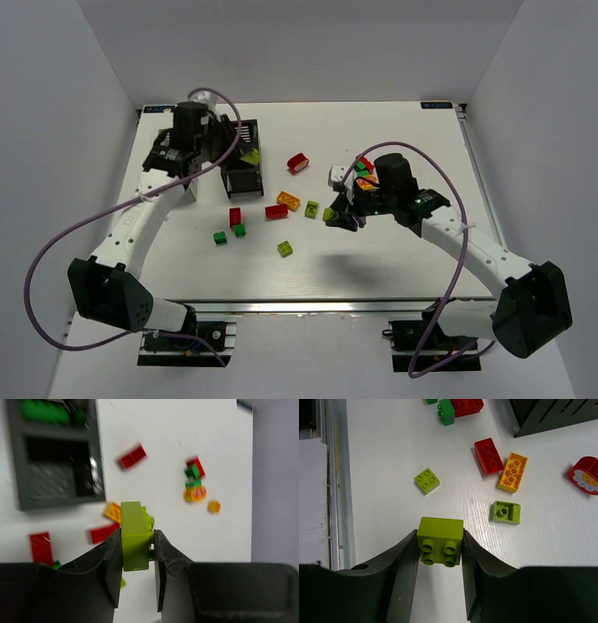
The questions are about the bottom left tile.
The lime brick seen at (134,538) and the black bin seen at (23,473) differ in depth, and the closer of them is the lime brick.
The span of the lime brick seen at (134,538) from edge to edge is 2.2 centimetres.
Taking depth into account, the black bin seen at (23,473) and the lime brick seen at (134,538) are 16.7 centimetres apart.
